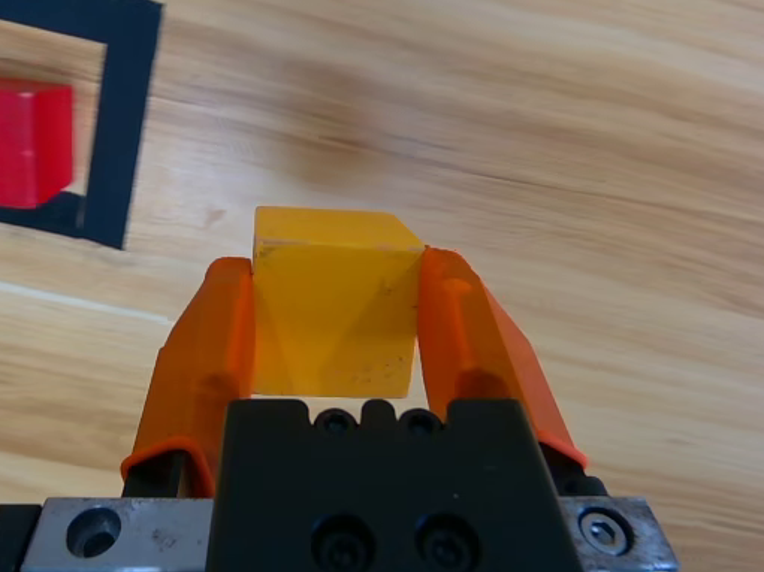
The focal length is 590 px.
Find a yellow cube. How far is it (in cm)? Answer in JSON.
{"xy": [335, 271], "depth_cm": 13.8}
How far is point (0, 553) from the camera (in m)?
0.075
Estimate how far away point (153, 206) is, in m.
0.247
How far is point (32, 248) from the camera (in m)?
0.252
